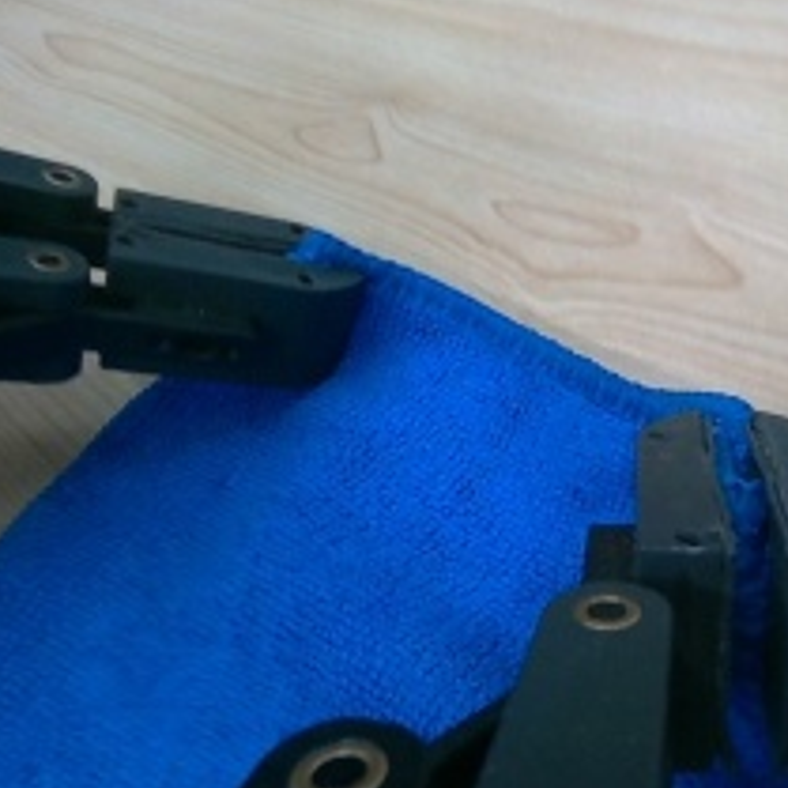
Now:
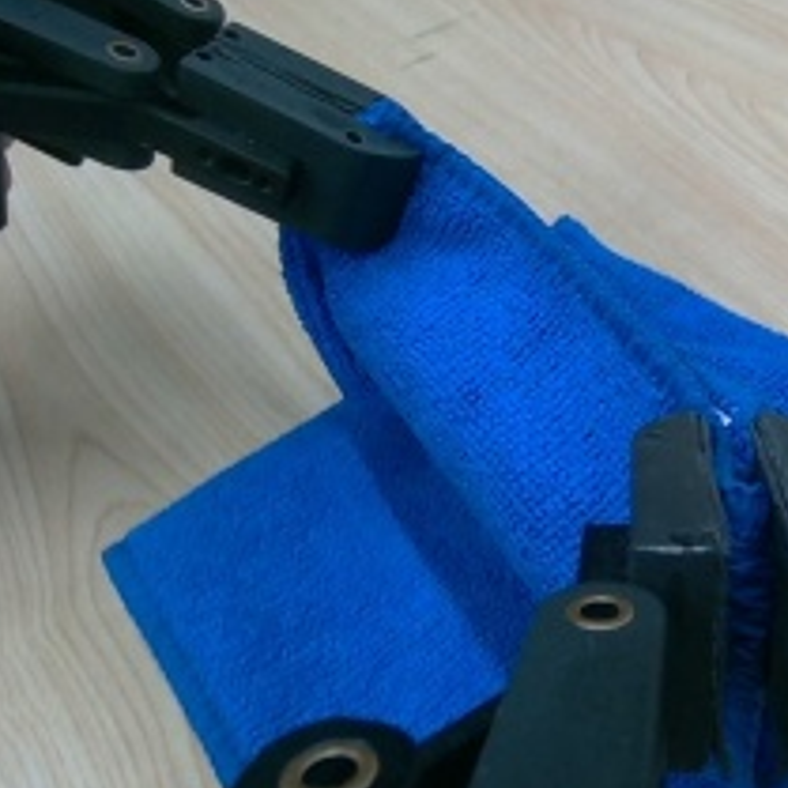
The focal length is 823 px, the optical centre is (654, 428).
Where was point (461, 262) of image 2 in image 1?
moved
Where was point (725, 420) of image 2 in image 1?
moved
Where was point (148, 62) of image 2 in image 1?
moved
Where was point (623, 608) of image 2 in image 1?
on the gripper
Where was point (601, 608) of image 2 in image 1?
on the gripper
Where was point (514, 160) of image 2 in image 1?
out of view
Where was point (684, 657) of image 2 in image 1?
on the gripper
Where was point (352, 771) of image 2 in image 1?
on the gripper
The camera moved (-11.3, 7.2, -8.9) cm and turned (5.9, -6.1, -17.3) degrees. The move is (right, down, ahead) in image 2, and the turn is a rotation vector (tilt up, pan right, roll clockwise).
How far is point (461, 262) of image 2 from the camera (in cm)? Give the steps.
Match in image 1: it moved, so can't triangulate
Estimated depth ≈ 14.9 cm
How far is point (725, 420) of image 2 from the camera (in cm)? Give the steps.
Match in image 1: it moved, so can't triangulate
Estimated depth ≈ 10.7 cm
